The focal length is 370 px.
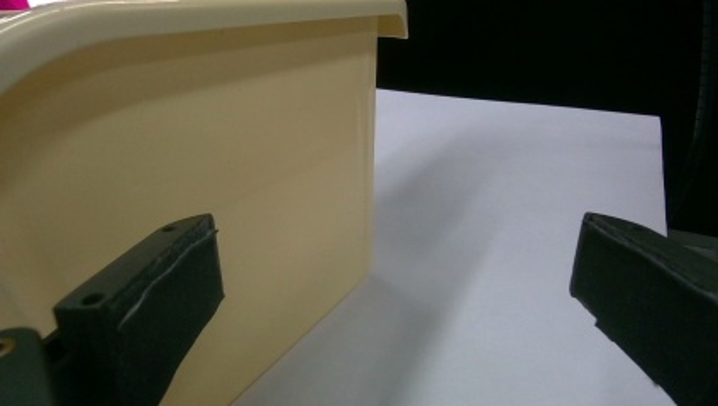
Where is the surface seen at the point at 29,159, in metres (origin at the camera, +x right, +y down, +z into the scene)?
(-0.070, -0.009, 0.078)

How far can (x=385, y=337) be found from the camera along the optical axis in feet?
0.620

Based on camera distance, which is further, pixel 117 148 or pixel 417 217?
pixel 417 217

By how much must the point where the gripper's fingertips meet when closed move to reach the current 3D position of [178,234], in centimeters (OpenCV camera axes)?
(-4.9, 0.0, -3.5)

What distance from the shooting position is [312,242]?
0.173 m

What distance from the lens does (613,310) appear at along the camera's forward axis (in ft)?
0.246

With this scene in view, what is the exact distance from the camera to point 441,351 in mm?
181

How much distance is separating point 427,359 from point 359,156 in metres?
0.105

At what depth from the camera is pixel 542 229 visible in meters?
0.275

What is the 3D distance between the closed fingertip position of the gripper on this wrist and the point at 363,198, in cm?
8.8

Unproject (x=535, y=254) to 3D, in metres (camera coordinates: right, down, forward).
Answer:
(0.121, 0.036, 0.248)

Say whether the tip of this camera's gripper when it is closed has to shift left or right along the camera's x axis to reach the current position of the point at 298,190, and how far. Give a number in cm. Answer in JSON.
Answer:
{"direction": "left", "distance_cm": 3.5}

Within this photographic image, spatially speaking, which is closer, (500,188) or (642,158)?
(500,188)

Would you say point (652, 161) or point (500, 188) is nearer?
point (500, 188)

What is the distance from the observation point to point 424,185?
0.344 meters

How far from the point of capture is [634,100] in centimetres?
60.5

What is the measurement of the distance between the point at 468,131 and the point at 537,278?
0.964ft

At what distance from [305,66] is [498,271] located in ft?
0.570

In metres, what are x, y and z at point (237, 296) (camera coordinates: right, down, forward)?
(-0.046, 0.037, 0.143)

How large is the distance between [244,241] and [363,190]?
0.256 feet

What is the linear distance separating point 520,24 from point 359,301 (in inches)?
25.63

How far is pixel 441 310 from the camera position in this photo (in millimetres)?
205

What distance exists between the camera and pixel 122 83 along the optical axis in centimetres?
8.8

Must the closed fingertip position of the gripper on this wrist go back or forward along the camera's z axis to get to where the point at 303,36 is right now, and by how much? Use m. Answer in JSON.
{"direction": "forward", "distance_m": 0.019}

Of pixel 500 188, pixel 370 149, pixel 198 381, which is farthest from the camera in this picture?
pixel 500 188

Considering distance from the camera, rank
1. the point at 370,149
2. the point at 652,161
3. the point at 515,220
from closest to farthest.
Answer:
1. the point at 370,149
2. the point at 515,220
3. the point at 652,161

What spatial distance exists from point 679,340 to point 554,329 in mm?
145
